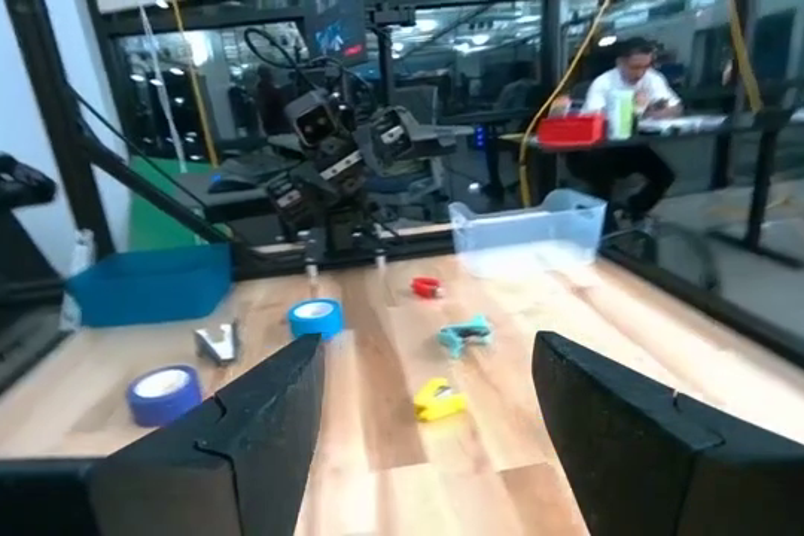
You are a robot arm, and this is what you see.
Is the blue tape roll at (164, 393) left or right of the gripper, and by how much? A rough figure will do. 209 millimetres left
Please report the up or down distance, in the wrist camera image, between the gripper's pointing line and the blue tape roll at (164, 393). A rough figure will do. 194 millimetres down
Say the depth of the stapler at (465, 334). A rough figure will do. roughly 497 millimetres
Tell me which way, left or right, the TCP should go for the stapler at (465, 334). right
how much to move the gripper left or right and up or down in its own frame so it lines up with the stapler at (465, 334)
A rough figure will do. 65 millimetres right, 182 millimetres down
